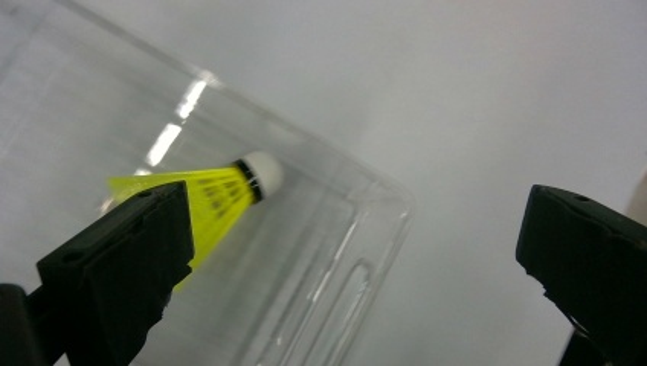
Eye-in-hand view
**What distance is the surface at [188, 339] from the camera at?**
198 mm.

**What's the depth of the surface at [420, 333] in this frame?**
220 mm.

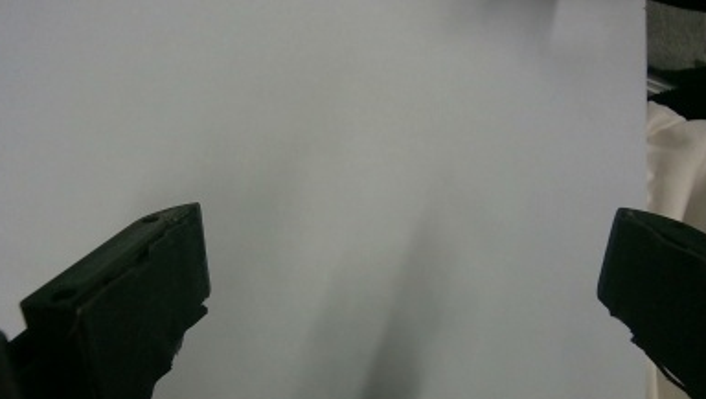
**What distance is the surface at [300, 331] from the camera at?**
153 mm.

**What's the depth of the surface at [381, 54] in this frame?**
222 mm.

